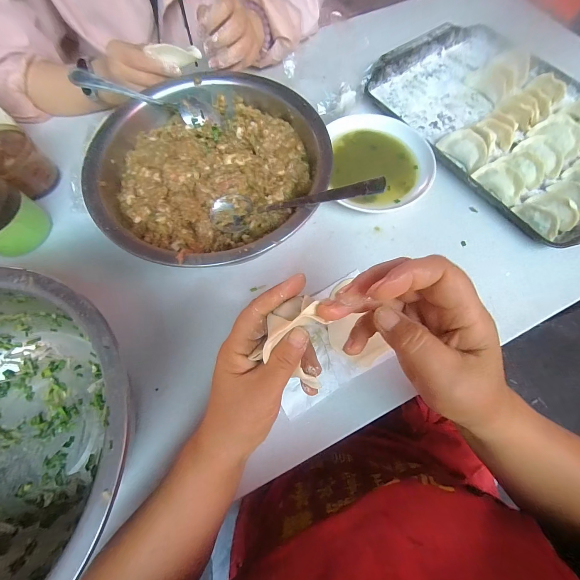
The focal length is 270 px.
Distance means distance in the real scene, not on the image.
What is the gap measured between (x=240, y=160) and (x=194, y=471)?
31.6 centimetres

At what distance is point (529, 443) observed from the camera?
189mm

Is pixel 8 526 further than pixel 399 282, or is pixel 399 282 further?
pixel 8 526

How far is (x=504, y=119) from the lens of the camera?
0.422 m

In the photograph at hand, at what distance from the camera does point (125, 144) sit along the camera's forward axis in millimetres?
330

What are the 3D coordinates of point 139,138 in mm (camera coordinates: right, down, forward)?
(-185, -186, 336)

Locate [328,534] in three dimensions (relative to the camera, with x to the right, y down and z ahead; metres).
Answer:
(0.034, 0.214, 0.239)

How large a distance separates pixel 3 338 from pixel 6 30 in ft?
1.477

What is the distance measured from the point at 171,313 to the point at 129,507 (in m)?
0.189

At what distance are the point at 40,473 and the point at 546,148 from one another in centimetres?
73.3

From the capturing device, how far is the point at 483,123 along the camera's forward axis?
426 millimetres

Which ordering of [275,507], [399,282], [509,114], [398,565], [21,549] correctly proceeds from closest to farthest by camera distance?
[399,282]
[398,565]
[21,549]
[275,507]
[509,114]

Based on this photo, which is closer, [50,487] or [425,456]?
[50,487]

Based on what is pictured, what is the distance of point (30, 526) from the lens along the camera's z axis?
0.846 ft

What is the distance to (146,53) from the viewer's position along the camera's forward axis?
1.093ft

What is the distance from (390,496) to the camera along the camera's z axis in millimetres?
265

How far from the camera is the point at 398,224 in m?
0.371

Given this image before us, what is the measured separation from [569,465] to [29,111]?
2.531 ft

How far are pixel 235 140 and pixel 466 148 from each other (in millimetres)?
336

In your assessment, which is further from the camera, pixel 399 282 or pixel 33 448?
pixel 33 448

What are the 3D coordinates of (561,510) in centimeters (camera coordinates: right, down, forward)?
(21.5, 17.4, 21.6)

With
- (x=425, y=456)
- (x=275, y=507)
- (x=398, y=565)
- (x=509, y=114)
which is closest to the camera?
(x=398, y=565)
